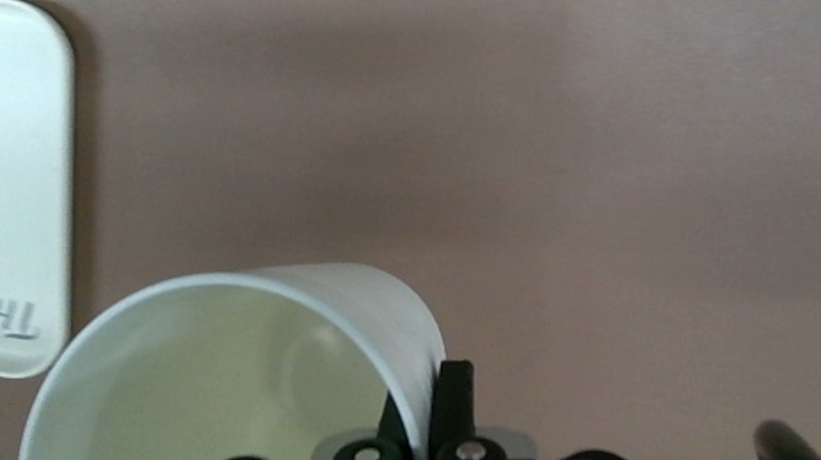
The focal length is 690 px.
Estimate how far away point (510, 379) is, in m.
0.39
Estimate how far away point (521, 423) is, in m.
0.39
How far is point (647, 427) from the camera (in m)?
0.38
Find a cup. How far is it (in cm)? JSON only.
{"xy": [203, 370], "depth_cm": 16.8}
